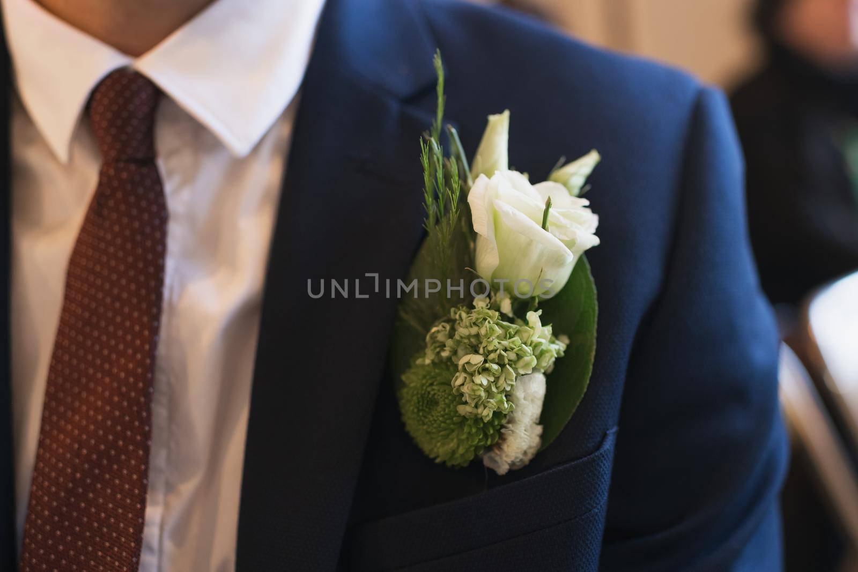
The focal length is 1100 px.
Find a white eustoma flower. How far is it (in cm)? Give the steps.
Position in the image: (526, 236)
Endpoints: (473, 186), (570, 270)
Size in the image = √((570 - 473)² + (270 - 186)²) = 128 px
True size ≈ 5.0 cm
Depth = focal length × true size / size in the image = 1100 × 5.0 / 128 = 43.0 cm
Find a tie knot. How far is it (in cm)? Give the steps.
Position in the image: (124, 116)
Endpoints: (124, 68), (125, 160)
Size in the image = √((125 - 124)² + (160 - 68)²) = 92 px
True size ≈ 4.5 cm
Depth = focal length × true size / size in the image = 1100 × 4.5 / 92 = 53.8 cm
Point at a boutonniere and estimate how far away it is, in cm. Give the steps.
Position in the image: (494, 304)
Endpoints: (487, 465), (504, 111)
Size in the image = √((504 - 487)² + (465 - 111)²) = 354 px
True size ≈ 14.5 cm
Depth = focal length × true size / size in the image = 1100 × 14.5 / 354 = 45.1 cm
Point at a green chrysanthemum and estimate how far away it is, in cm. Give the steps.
Position in the image: (443, 416)
Endpoints: (406, 371), (475, 455)
Size in the image = √((475 - 406)² + (455 - 371)²) = 109 px
True size ≈ 4.5 cm
Depth = focal length × true size / size in the image = 1100 × 4.5 / 109 = 45.4 cm
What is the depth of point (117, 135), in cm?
53.7
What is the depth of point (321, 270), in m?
0.518
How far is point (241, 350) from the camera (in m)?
0.537
